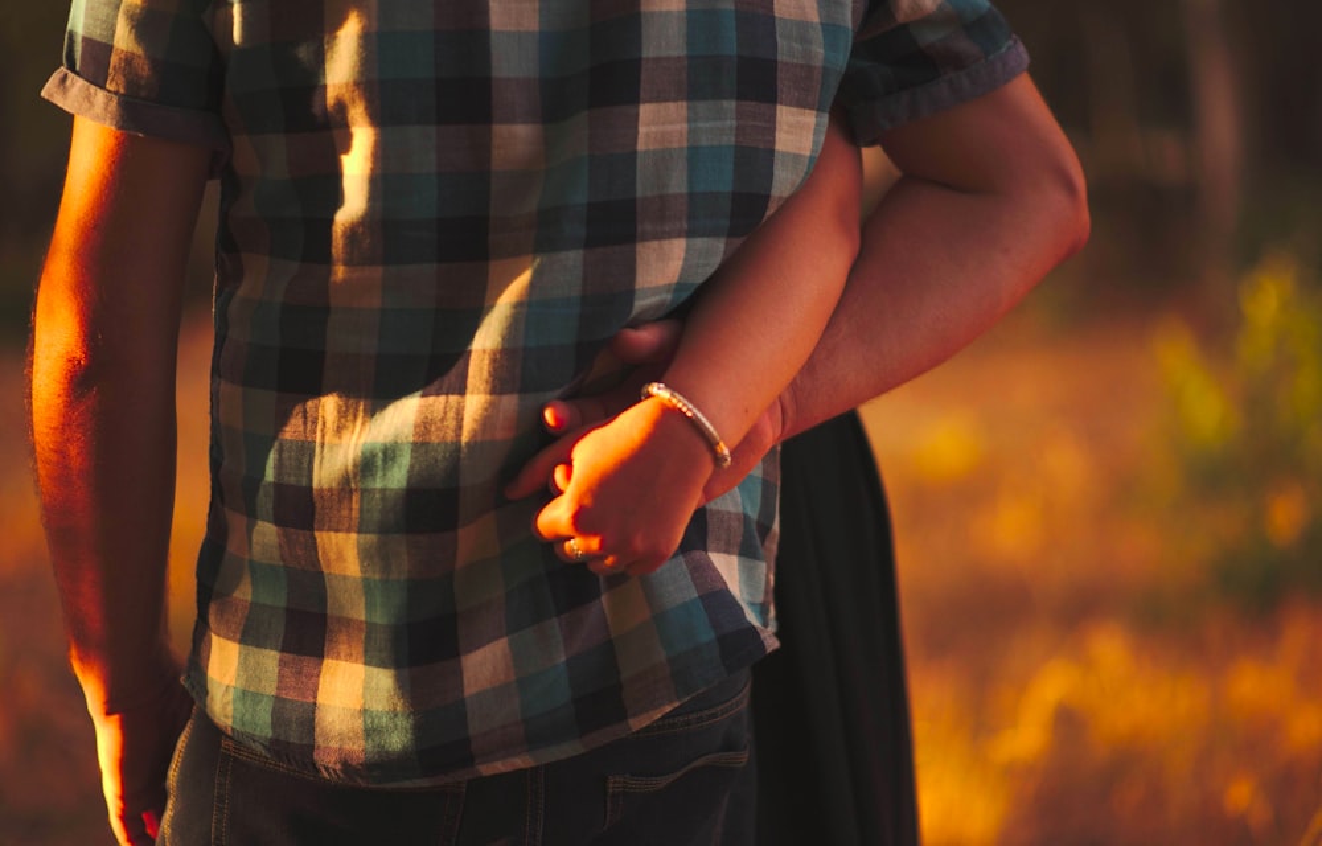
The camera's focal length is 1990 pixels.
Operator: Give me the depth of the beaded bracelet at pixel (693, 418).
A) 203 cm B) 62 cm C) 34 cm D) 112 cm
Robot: D
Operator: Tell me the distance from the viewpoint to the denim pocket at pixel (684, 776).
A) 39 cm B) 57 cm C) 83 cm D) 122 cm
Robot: D
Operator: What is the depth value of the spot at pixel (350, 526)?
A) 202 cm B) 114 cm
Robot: B
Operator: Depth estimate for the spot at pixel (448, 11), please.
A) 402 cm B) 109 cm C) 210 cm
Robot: B
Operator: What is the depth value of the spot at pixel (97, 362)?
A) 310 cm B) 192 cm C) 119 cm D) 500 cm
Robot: C
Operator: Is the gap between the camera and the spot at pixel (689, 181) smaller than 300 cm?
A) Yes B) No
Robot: A
